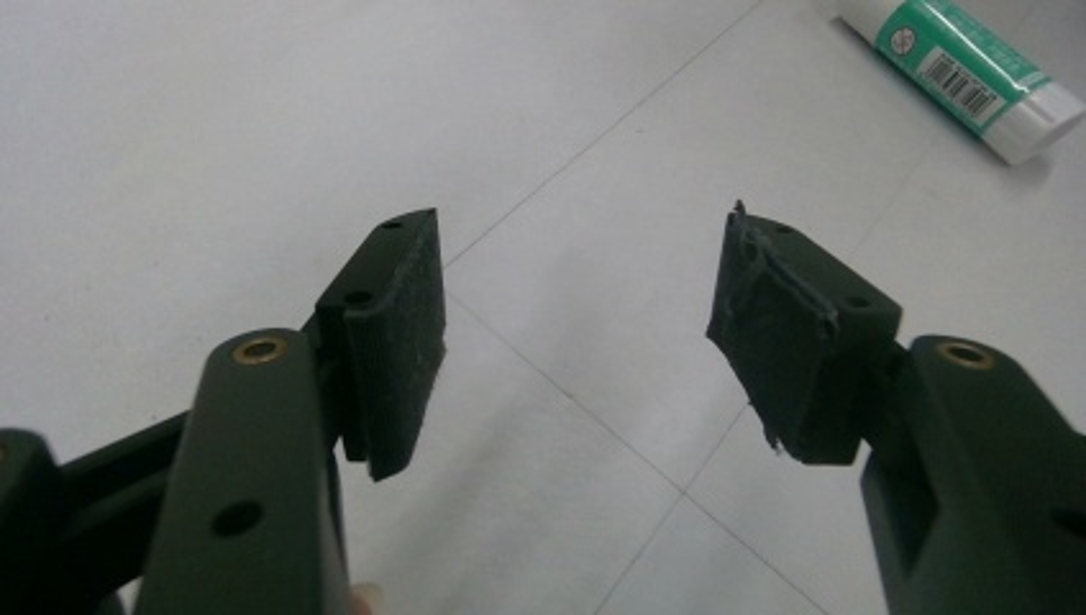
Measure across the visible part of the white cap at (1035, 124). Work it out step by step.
Real span ≈ 1.7 cm
Endpoints: (1019, 101), (1049, 143)
Apparent span = sqrt((1049 - 1019)^2 + (143 - 101)^2) = 52 px
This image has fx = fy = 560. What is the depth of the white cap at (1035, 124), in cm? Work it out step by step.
Distance from the camera = focal length * real span / apparent span = 560 * 1.7 / 52 = 18.3 cm
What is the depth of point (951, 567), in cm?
5.6
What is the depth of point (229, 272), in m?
0.16
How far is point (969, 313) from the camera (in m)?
0.17
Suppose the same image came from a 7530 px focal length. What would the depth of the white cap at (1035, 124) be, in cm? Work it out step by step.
Distance from the camera = focal length * real span / apparent span = 7530 * 1.7 / 52 = 246.2 cm
